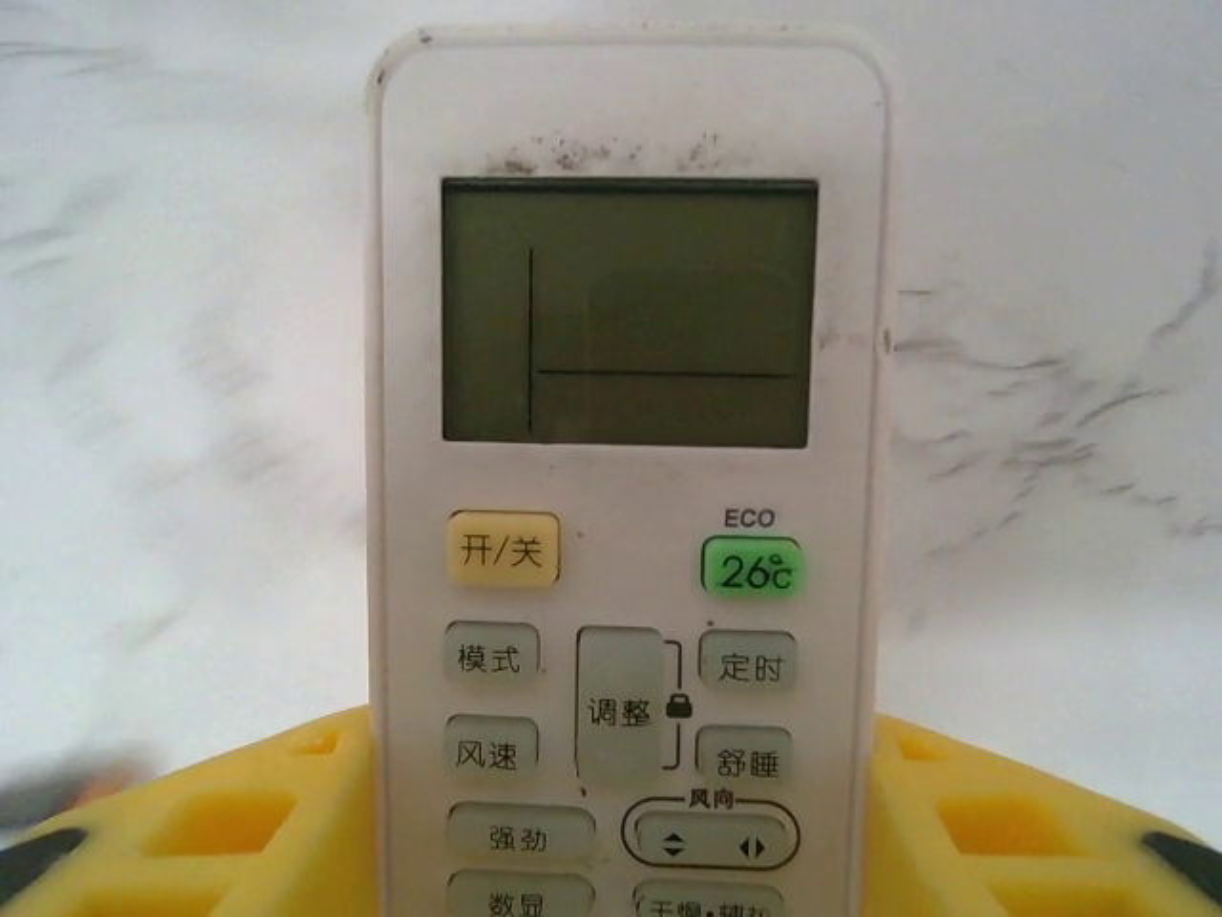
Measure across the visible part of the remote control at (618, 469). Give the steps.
Physical size ≈ 5.3 cm
Opposite edges: (371, 469), (881, 469)
Size in the image = 881 - 371 = 510 px
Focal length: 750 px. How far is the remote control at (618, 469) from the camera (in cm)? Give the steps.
Depth = focal length × physical size / size in the image = 750 × 5.3 / 510 = 7.8 cm
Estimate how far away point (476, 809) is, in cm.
8.1
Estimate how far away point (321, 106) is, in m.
0.160
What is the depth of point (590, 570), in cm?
7.8
